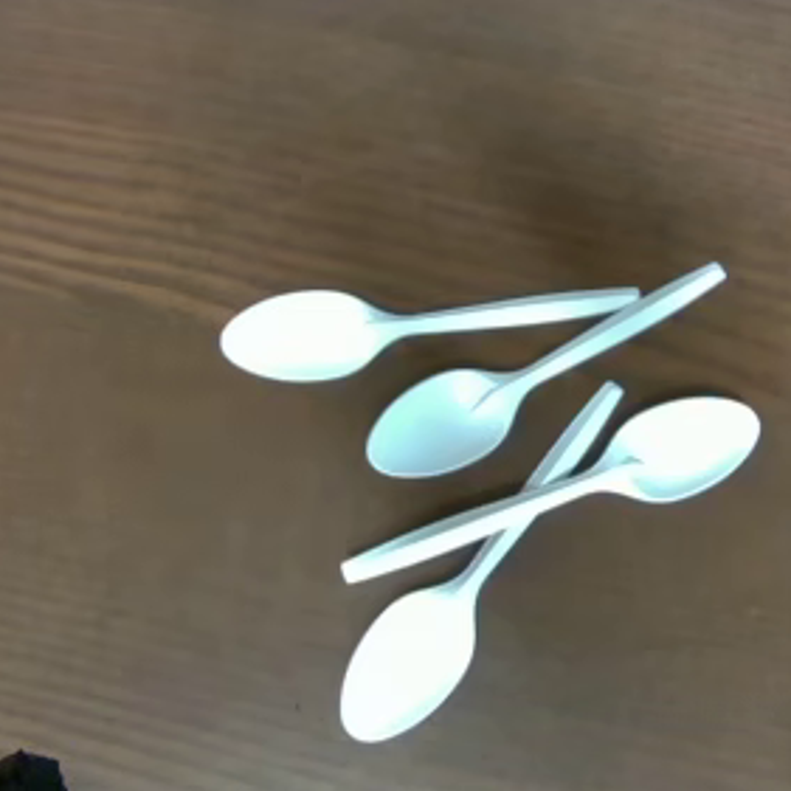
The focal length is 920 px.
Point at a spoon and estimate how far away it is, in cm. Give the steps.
Position in the image: (446, 420)
Edges: (369, 461), (701, 295)
Apparent span = √((701 - 369)² + (461 - 295)²) = 371 px
Actual span ≈ 15.4 cm
Distance from the camera = focal length · actual span / apparent span = 920 · 15.4 / 371 = 38.2 cm
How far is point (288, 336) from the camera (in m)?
0.357
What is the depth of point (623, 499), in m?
0.360
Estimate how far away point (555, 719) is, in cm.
34.0
